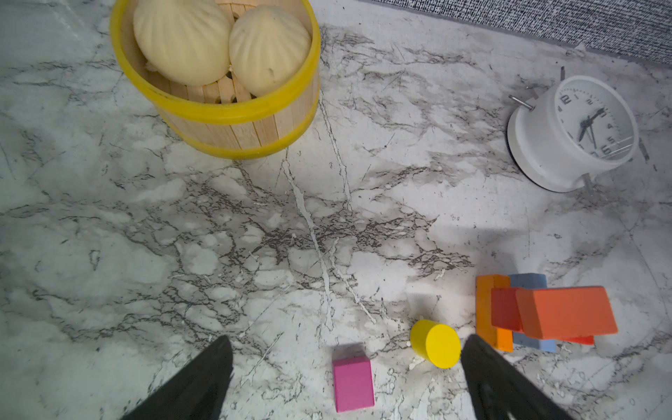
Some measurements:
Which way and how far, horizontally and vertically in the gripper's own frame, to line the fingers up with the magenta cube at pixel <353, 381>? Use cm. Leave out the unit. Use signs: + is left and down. [-0.7, 10.2]
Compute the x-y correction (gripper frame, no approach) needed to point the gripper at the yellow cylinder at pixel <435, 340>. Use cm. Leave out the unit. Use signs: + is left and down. [-7.2, 7.7]
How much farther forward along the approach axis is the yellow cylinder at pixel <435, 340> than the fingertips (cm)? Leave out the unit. 6.2
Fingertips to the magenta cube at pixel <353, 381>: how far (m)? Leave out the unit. 0.113
